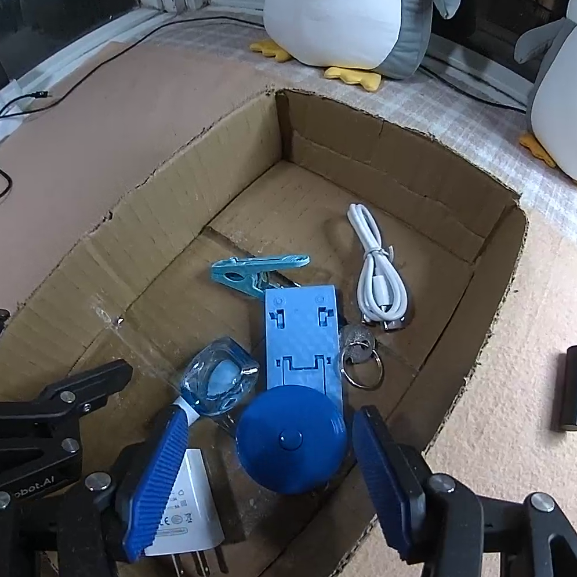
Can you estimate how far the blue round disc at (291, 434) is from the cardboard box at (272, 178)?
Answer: ~0.170 m
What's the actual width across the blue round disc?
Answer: ~0.050 m
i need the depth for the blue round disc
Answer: ~0.154 m
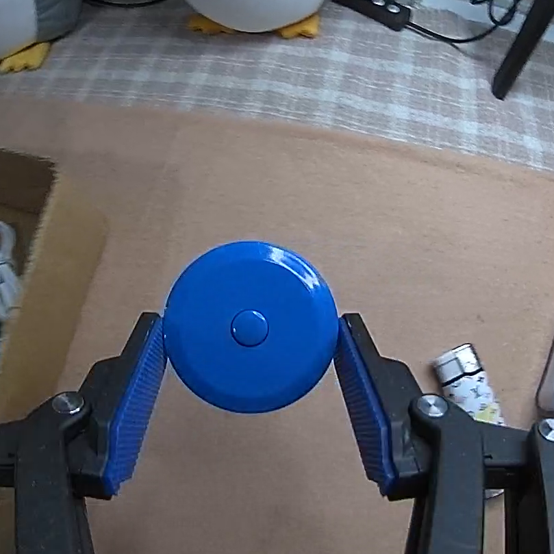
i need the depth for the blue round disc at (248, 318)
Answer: ~0.111 m
